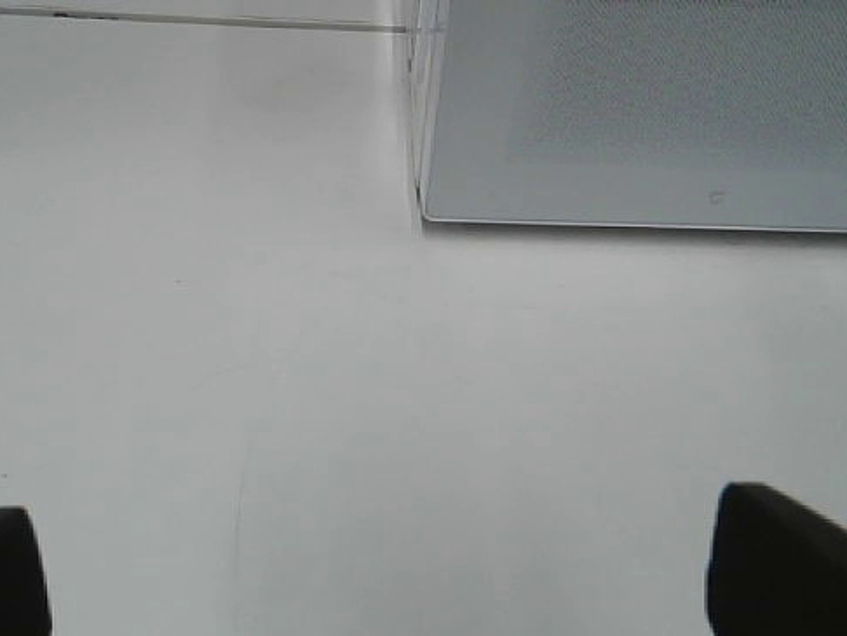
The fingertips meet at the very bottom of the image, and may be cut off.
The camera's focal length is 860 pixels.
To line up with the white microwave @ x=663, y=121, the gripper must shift right.
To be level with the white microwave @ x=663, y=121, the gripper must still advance 0.385 m.
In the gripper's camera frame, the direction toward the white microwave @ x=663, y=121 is up.
